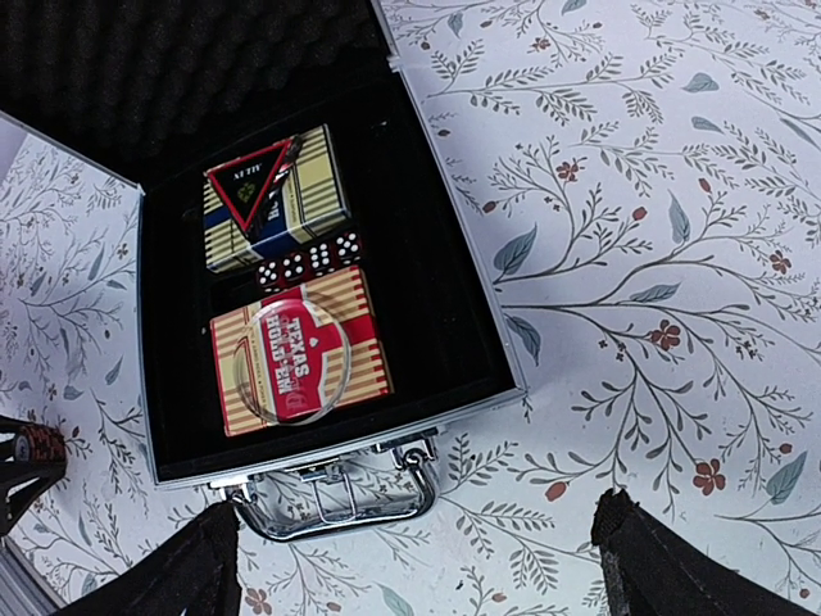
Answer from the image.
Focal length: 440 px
Prompt: If I flick the triangular token @ (257, 181) sideways toward whichever left-or-right border of the image is farthest, does it go right or left?
Response: right

Prompt: After applying np.flipud to the image, which would appear lower, the triangular token @ (257, 181) or the chrome handle @ (340, 494)?
Response: the triangular token

